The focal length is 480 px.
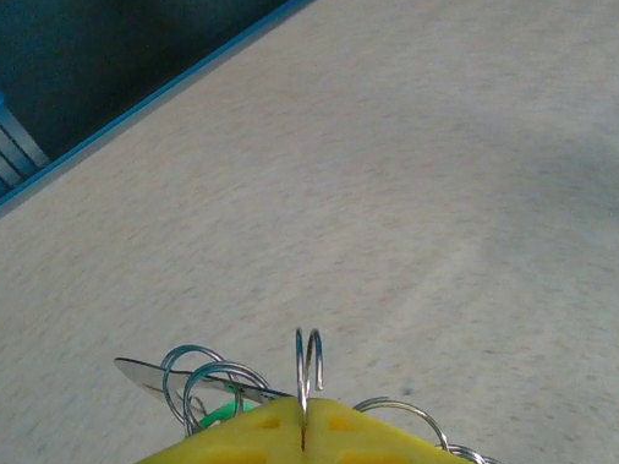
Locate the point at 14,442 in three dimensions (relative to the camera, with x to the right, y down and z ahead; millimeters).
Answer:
(-238, 169, 367)

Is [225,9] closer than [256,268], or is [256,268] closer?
[256,268]

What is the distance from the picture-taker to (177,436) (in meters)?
0.36

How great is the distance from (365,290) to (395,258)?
0.137ft

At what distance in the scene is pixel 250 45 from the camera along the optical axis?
0.62m

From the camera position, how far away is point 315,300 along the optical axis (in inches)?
16.21

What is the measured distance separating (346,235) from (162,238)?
180mm

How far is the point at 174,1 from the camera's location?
55.6 centimetres

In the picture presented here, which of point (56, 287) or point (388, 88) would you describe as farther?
point (388, 88)

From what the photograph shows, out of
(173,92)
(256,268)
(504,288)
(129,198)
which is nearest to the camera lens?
(504,288)

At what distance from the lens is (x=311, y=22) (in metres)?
0.63

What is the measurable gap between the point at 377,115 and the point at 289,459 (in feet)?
1.61

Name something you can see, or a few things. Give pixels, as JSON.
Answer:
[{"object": "silver metal keyring", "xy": [303, 367]}]

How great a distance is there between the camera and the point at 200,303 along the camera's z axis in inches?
16.55

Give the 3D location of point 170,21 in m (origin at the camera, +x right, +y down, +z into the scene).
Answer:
(-0.165, -0.249, 0.566)

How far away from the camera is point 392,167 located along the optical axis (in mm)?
484

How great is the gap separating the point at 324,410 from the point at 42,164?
570mm

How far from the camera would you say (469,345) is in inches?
14.88
